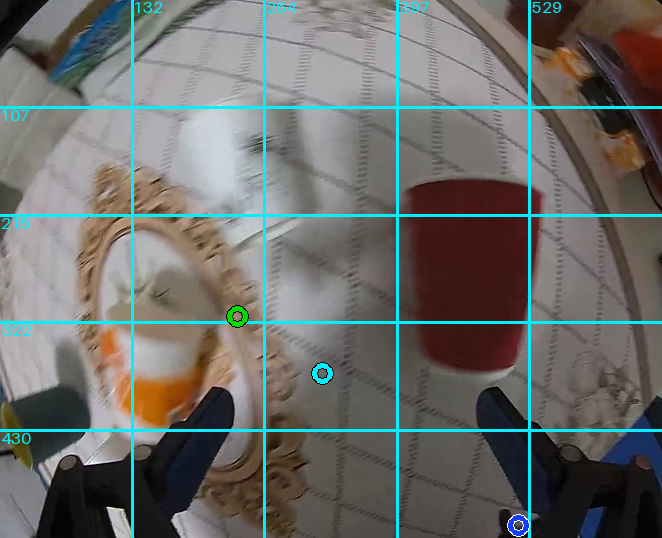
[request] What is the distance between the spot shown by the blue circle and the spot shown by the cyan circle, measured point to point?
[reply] 0.275 metres
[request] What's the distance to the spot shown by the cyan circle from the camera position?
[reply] 0.208 metres
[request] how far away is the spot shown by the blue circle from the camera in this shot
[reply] 0.179 metres
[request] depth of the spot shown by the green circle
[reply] 0.216 metres
